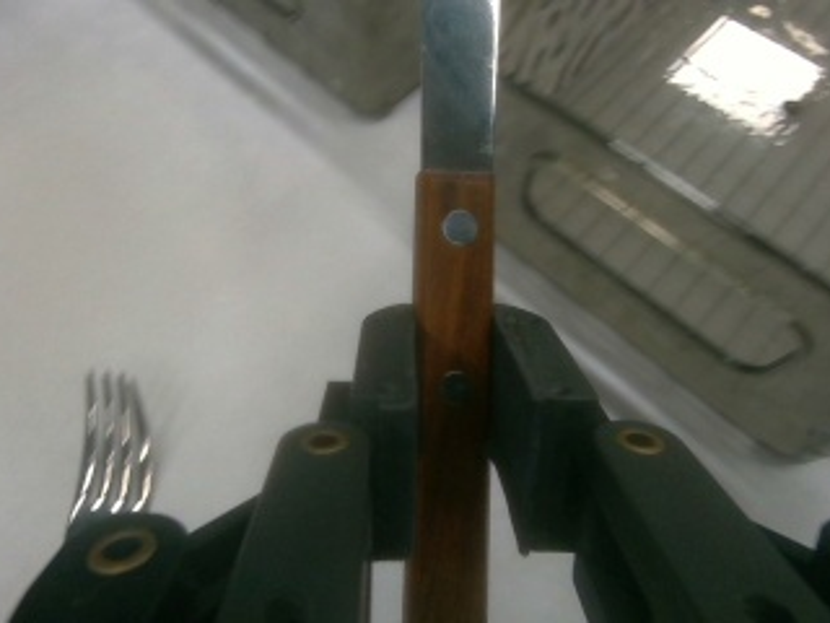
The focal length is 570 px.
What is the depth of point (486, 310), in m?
0.087
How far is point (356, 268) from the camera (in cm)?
21.0
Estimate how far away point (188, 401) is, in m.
0.192
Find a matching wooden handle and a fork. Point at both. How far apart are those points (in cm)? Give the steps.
Matching wooden handle: pixel (452, 242), depth ≈ 8.5 cm
Fork: pixel (118, 460), depth ≈ 18.5 cm
Gap in the image plane ≈ 11.7 cm
Depth gap = 18.5 - 8.5 = 10.0 cm
Straight-line distance = sqrt(gap in the image plane^2 + depth gap^2) = sqrt(11.7^2 + 10.0^2) = 15.4 cm
